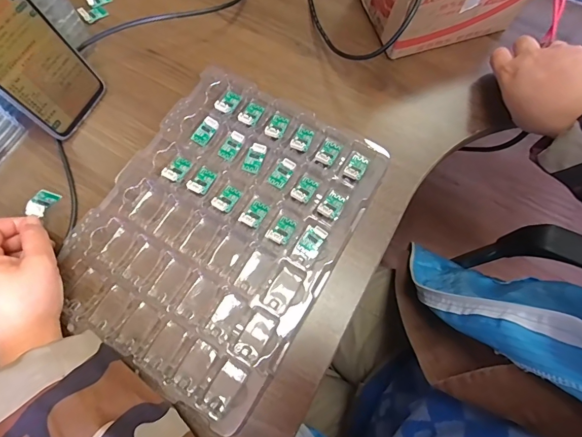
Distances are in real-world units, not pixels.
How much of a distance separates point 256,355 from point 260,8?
37.8cm

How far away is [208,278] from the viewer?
1.134ft

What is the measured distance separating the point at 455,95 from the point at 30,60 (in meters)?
0.415

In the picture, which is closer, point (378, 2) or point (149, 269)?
point (149, 269)

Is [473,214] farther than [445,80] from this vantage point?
Yes

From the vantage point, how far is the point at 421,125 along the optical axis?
1.342 feet

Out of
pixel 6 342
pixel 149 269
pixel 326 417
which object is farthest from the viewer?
pixel 326 417

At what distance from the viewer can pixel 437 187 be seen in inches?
46.42

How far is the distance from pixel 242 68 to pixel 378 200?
0.678 ft

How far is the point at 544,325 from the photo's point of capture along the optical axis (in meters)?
0.244

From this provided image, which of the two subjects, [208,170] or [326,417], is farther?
[326,417]

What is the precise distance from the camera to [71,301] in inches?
13.33

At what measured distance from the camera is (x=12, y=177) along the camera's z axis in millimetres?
379

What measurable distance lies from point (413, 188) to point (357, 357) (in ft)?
0.900

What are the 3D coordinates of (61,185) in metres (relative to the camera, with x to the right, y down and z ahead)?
(-0.223, -0.033, 0.376)

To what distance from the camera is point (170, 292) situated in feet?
1.133

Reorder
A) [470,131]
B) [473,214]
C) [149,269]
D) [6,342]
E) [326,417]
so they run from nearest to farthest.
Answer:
[6,342] → [149,269] → [470,131] → [326,417] → [473,214]

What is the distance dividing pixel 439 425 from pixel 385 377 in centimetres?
14.1

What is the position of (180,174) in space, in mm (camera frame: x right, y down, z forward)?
(-107, -43, 376)

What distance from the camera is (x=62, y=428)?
0.243 metres

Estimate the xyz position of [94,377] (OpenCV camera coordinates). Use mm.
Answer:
(-132, 106, 263)

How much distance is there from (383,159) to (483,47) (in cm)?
19.8

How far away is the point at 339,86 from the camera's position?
1.366 ft
